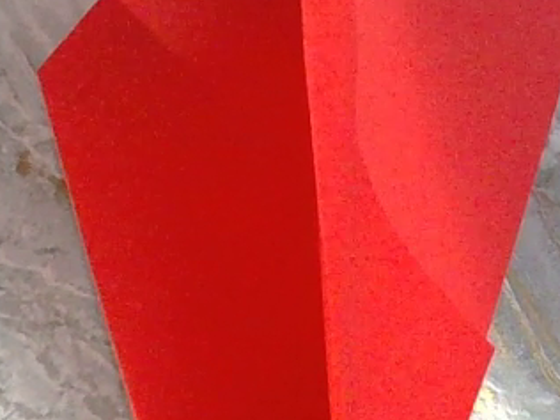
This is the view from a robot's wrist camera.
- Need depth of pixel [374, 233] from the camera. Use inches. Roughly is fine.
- 5 inches
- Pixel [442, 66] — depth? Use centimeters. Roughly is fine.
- 16 centimeters
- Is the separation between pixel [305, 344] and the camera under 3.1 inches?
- no
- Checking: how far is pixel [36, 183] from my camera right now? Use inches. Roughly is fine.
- 5 inches
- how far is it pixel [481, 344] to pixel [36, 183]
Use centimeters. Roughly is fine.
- 9 centimeters
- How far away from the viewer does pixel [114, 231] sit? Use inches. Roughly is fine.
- 5 inches
